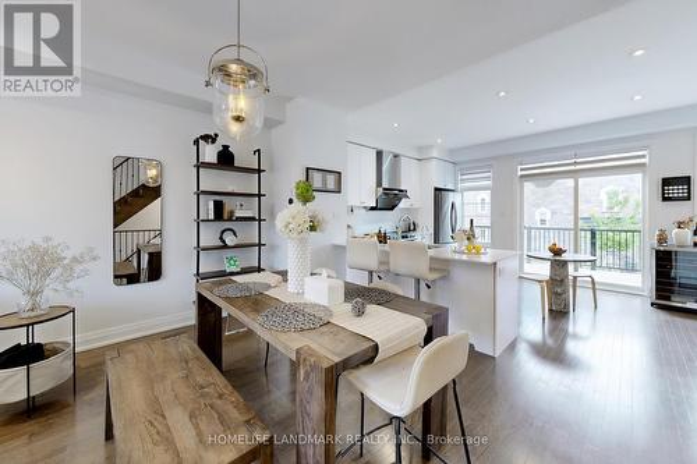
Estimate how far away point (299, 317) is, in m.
1.45
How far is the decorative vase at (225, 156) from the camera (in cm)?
332.0
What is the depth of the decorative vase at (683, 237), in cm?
384.7
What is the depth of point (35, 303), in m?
2.05
